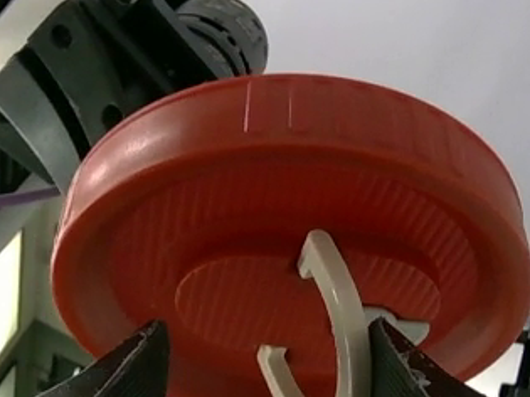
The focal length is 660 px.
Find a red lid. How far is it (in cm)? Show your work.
Location: (192, 207)
Opposite edges: (54, 287), (517, 197)
Size in the image = √((517 - 54)² + (287 - 197)²) = 472 px
Actual size ≈ 10.4 cm
Depth = focal length · actual size / size in the image = 660 · 10.4 / 472 = 14.5 cm
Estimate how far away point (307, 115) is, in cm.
12.2
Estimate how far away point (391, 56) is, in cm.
66.5
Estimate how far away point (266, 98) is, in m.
0.126
